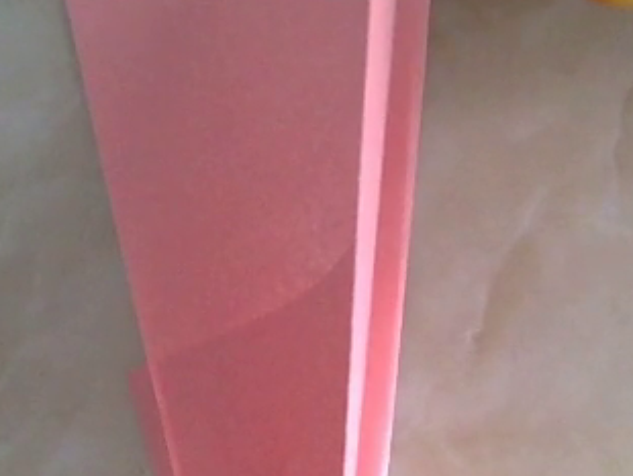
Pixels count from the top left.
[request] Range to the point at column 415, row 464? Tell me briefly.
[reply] It's about 4.5 inches away.
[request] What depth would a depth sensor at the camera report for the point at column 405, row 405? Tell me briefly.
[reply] Approximately 4.6 inches.
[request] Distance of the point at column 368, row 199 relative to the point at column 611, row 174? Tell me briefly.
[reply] It's about 1.6 inches.
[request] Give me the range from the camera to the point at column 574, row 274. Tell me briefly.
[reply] Its depth is about 5.0 inches.
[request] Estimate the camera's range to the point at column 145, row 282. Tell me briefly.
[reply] That's 5.0 inches.
